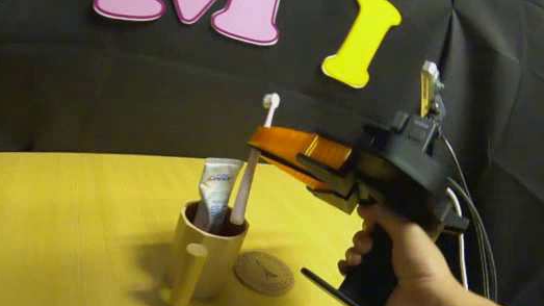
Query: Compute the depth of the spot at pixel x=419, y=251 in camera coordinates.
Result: approx. 0.228 m
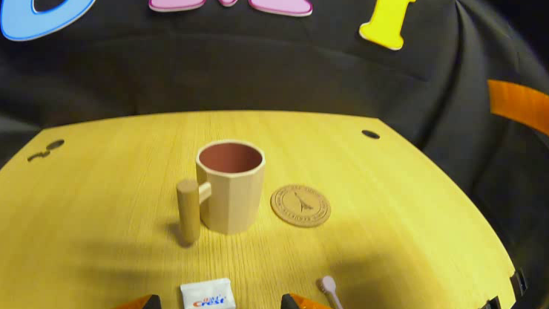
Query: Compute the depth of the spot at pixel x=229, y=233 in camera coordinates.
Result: approx. 0.274 m
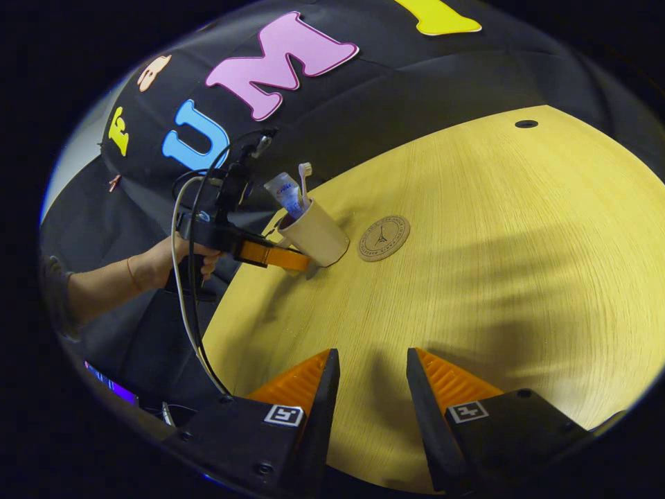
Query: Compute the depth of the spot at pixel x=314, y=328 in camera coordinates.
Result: approx. 0.294 m
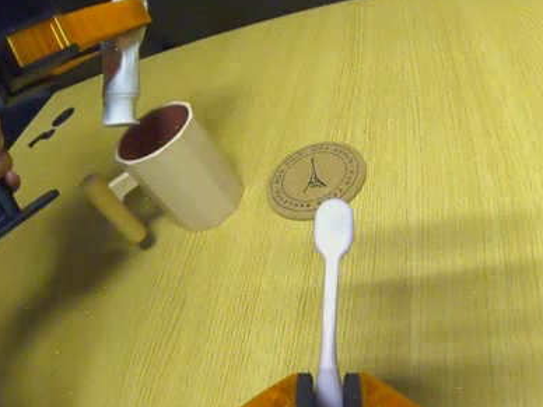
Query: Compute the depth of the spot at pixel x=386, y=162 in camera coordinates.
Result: approx. 0.365 m
